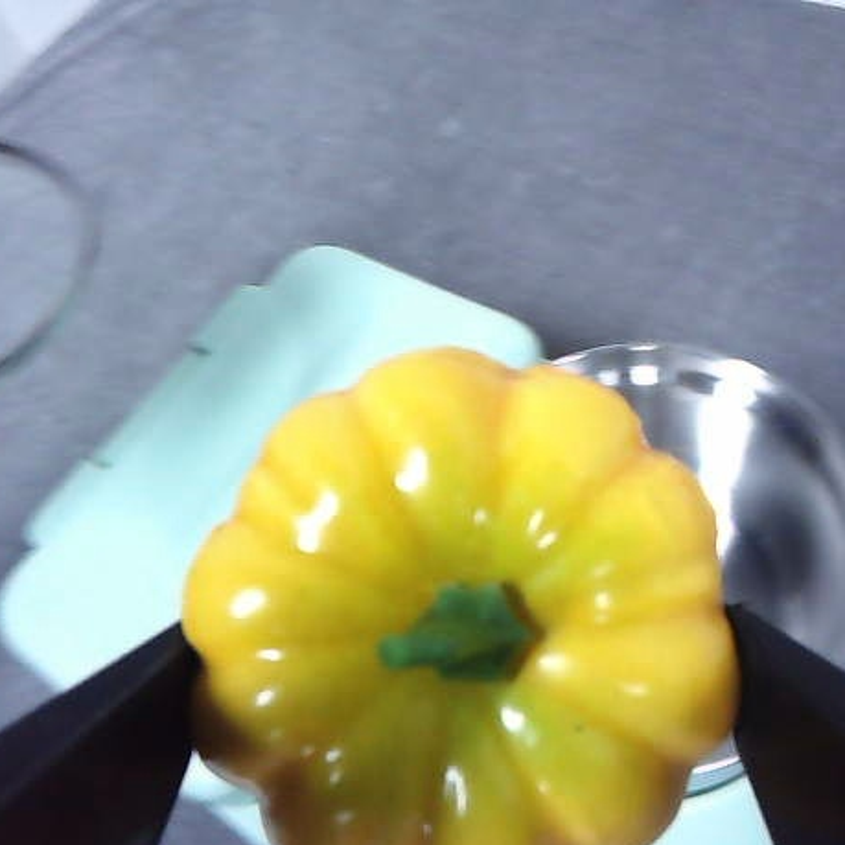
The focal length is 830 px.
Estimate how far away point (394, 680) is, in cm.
9.8
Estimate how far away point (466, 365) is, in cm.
11.1
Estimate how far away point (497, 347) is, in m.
0.406
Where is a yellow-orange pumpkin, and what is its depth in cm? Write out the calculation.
Location: (457, 610)
Edge pixels: (185, 616), (724, 616)
Apparent size = 724 - 185 = 539 px
Physical size ≈ 6.8 cm
Distance = focal length * physical size / apparent size = 830 * 6.8 / 539 = 10.5 cm
